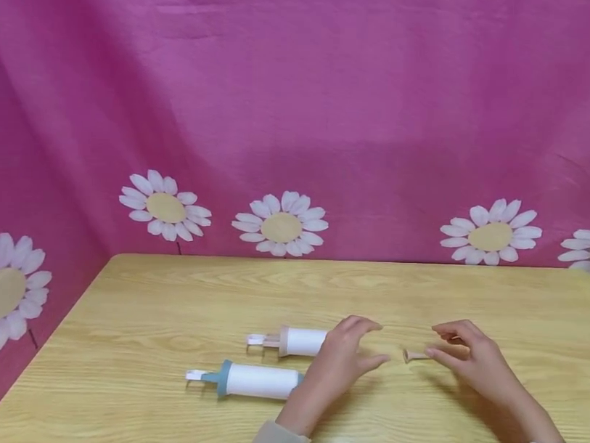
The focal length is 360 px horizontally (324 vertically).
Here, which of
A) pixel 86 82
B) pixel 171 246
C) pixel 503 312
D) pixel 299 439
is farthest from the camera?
pixel 171 246

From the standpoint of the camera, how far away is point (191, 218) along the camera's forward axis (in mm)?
704

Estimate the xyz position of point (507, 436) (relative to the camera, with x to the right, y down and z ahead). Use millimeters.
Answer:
(273, 306, 482)

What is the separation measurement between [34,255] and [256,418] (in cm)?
41.7

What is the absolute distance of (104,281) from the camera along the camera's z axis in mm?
727

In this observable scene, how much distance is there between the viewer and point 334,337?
490 millimetres

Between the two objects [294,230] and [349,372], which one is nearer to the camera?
[349,372]

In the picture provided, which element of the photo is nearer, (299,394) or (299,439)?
(299,439)

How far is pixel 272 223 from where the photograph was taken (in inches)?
27.52

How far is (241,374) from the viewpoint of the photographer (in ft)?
1.707

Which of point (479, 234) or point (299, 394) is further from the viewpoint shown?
point (479, 234)

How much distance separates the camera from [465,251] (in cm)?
73.3

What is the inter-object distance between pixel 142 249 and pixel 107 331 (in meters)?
0.206

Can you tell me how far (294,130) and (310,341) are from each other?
14.32 inches

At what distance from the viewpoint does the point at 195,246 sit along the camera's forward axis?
76.9 centimetres

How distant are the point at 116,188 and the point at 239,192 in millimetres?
236

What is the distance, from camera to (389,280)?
716mm

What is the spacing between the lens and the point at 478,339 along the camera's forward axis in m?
0.493

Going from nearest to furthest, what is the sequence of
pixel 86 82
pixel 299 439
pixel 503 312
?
pixel 299 439 → pixel 86 82 → pixel 503 312

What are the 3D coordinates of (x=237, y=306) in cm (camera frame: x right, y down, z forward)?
(-10.6, 17.1, 67.1)

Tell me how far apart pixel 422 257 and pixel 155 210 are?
0.546 m

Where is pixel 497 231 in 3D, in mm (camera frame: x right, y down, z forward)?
(378, 20, 682)

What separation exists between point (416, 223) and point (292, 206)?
0.238m
